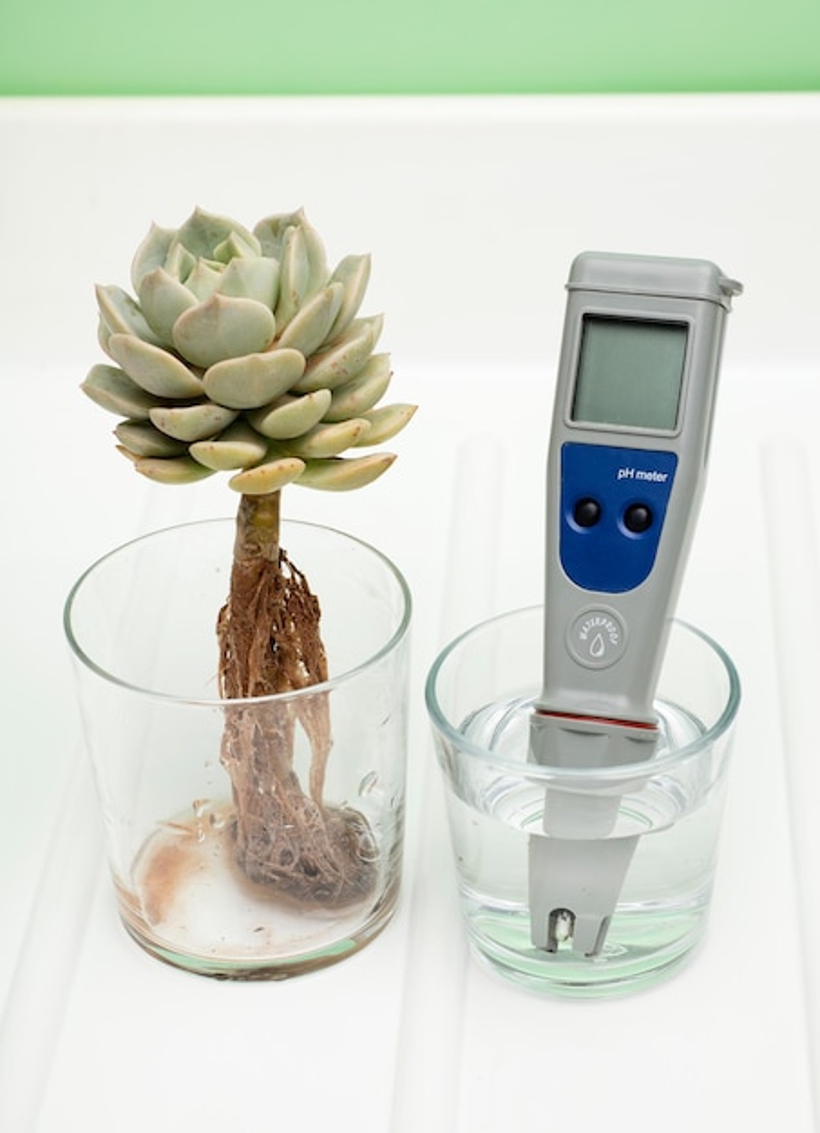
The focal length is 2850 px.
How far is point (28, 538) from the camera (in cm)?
92.0
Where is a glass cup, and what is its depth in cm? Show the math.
Pixel: (207, 784)
Edge pixels: (203, 523), (283, 976)
Apparent span = √((283 − 203)² + (976 − 523)²) = 460 px
True span ≈ 11.8 cm
Depth = focal length × true span / apparent span = 2850 × 11.8 / 460 = 73.1 cm
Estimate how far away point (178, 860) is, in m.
0.74
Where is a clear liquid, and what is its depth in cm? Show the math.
Pixel: (648, 880)
Edge pixels: (453, 844), (710, 876)
Apparent span = √((710 − 453)² + (876 − 844)²) = 259 px
True span ≈ 6.5 cm
Depth = focal length × true span / apparent span = 2850 × 6.5 / 259 = 71.5 cm
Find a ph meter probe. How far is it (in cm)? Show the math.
Pixel: (616, 556)
Edge pixels: (567, 947), (654, 257)
Apparent span = √((654 − 567)² + (947 − 257)²) = 695 px
True span ≈ 17.0 cm
Depth = focal length × true span / apparent span = 2850 × 17.0 / 695 = 69.7 cm
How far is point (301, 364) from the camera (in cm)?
65.5
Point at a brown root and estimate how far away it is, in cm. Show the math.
Pixel: (268, 728)
Edge pixels: (247, 496), (312, 902)
Apparent span = √((312 − 247)² + (902 − 496)²) = 411 px
True span ≈ 10.3 cm
Depth = focal length × true span / apparent span = 2850 × 10.3 / 411 = 71.4 cm
